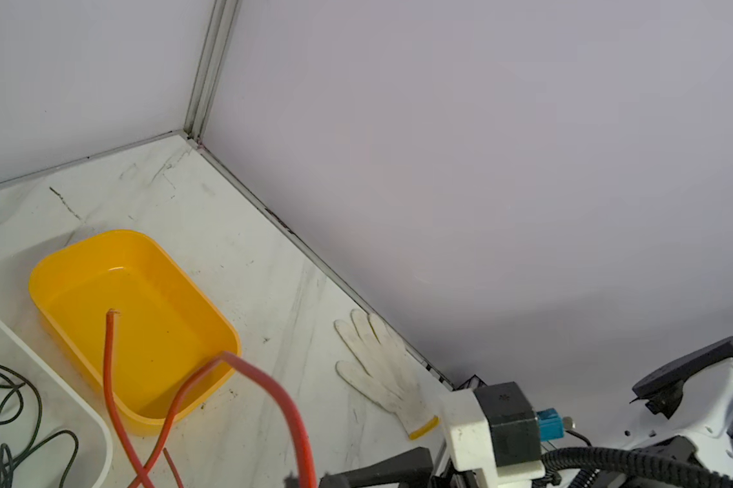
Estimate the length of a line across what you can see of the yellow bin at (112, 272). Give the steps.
Actual size ≈ 21.1 cm
Opposite edges: (65, 248), (182, 380)
Apparent size = sqrt((182 - 65)^2 + (380 - 248)^2) = 176 px
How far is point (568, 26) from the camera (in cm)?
52.9
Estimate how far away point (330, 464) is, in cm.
58.1
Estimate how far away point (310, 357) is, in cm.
67.4
